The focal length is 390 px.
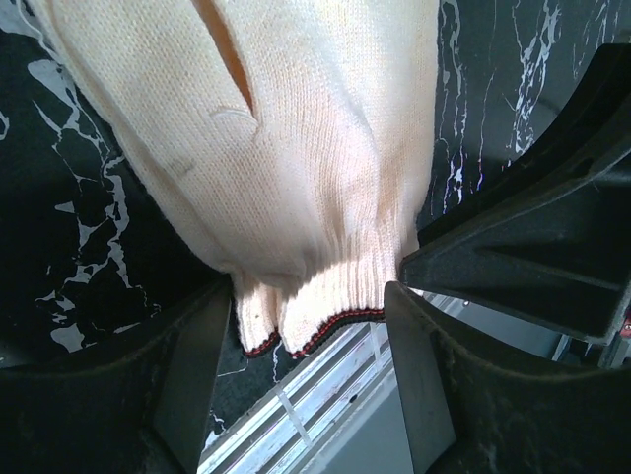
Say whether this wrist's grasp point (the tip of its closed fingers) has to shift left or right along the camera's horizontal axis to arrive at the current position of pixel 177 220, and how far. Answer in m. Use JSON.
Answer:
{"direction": "left", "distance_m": 0.041}

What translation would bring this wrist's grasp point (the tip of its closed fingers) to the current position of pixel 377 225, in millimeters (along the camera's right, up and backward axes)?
(30, 25, -16)

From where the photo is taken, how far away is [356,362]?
0.243 meters

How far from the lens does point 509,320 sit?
1.429 feet

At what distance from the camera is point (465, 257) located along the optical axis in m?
0.161

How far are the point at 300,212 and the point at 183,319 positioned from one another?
55mm

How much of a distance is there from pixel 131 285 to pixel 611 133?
16.4cm

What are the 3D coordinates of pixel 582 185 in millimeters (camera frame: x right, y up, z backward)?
(92, 19, -129)

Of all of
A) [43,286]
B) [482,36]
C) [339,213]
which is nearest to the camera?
[43,286]

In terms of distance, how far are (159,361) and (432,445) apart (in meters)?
0.066

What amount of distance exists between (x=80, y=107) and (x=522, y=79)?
0.292 meters

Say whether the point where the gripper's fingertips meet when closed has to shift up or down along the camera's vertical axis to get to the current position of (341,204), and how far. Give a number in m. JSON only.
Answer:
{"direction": "up", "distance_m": 0.032}

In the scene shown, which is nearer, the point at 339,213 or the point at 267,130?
the point at 267,130

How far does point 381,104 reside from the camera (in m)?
0.149

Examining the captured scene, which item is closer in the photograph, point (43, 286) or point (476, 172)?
point (43, 286)

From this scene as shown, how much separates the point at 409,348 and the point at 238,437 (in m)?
0.118

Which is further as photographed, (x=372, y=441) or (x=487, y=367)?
(x=372, y=441)

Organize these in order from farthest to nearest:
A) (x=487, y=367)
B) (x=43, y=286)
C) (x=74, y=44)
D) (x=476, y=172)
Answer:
(x=476, y=172) → (x=43, y=286) → (x=74, y=44) → (x=487, y=367)

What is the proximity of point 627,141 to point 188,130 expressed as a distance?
0.430 ft

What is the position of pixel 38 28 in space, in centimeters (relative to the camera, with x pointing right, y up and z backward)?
(-6.4, 5.0, -9.1)

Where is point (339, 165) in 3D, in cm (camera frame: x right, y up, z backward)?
(1.2, 2.7, -14.1)

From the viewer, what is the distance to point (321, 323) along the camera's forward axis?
0.168 metres

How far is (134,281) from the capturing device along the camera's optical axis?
4.99 inches

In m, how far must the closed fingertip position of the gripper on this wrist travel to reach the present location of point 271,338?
0.034

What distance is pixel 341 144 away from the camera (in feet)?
0.452

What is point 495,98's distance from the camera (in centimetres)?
26.1

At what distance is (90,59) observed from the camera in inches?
3.54
